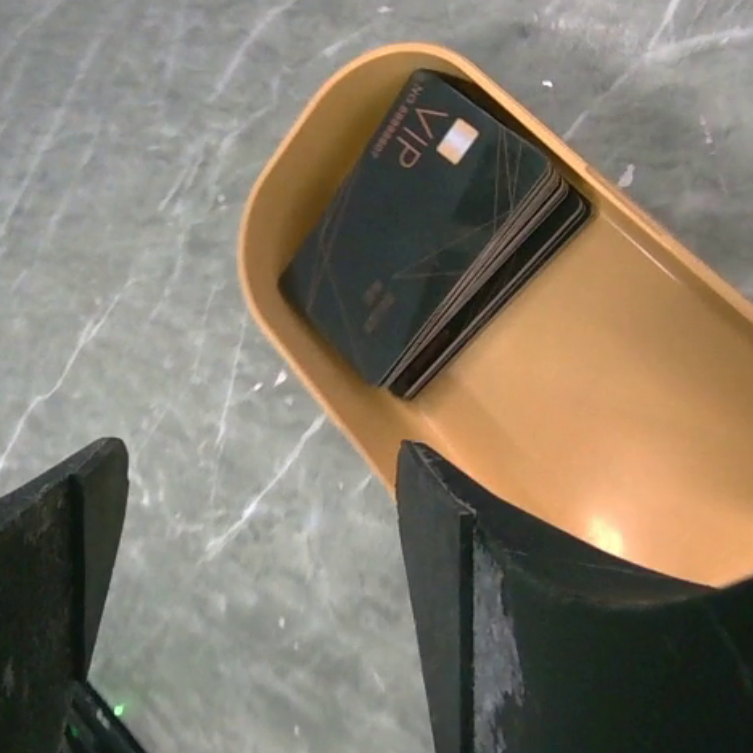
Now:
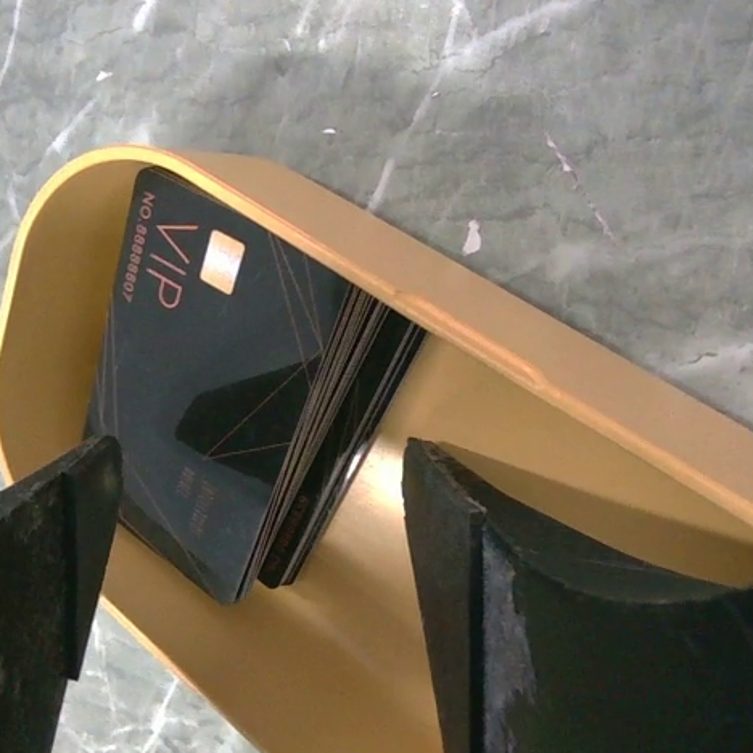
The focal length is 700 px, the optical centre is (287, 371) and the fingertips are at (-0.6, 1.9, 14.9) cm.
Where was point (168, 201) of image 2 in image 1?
[431, 93]
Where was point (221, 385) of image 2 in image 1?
[426, 225]
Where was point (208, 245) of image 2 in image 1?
[451, 128]
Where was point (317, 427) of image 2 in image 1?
[484, 270]
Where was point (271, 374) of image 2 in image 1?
[467, 222]
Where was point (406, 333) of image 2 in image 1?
[573, 215]
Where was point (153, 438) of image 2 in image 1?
[357, 257]
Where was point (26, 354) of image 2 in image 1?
[284, 180]
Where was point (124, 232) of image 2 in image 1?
[388, 110]
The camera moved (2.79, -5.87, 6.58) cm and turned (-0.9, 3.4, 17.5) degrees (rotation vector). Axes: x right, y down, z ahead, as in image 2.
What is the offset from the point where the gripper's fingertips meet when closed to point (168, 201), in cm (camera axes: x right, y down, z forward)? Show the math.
In image 1: (431, 93)
Lens distortion: small
Corrected for the turn = (431, 93) rotated by (0.9, -3.4, -17.5) degrees = (298, 58)
Parallax in y = 58 - 201 = -143 px
Pixels from centre = 58 - 371 = -313 px
Depth = (focal length · move down - pixels from centre · move ahead) / parallax = (700 · (-5.87) - (-313) · 6.58) / (-143) = (-4109 - (-2059.54)) / (-143) = -2049.46 / (-143) = 14.3 cm
Right of the camera = (x - centre x) · depth / focal length = (168 - 287) · 14.3 / 700 = -2.4 cm
Down from the camera = (y - centre y) · depth / focal length = (201 - 371) · 14.3 / 700 = -3.5 cm
From the fingertips = (right, down, depth) - fingertips = (-2.4, -3.5, 14.3) - (-0.6, 1.9, 14.9) = (-1.8, -5.4, -0.6) cm
Between the fingers? no
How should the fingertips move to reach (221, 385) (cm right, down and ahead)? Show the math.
In image 1: (426, 225)
Lens distortion: small
Corrected for the turn = (426, 225) rotated by (0.9, -3.4, -17.5) degrees = (333, 186)
Parallax in y = 186 - 385 = -199 px
Pixels from centre = 186 - 371 = -185 px
Depth = (focal length · move down - pixels from centre · move ahead) / parallax = (700 · (-5.87) - (-185) · 6.58) / (-199) = (-4109 - (-1217.3)) / (-199) = -2891.7 / (-199) = 14.5 cm
Right of the camera = (x - centre x) · depth / focal length = (221 - 287) · 14.5 / 700 = -1.4 cm
Down from the camera = (y - centre y) · depth / focal length = (385 - 371) · 14.5 / 700 = 0.3 cm
From the fingertips = (right, down, depth) - fingertips = (-1.4, 0.3, 14.5) - (-0.6, 1.9, 14.9) = (-0.8, -1.6, -0.4) cm
Between the fingers? maybe
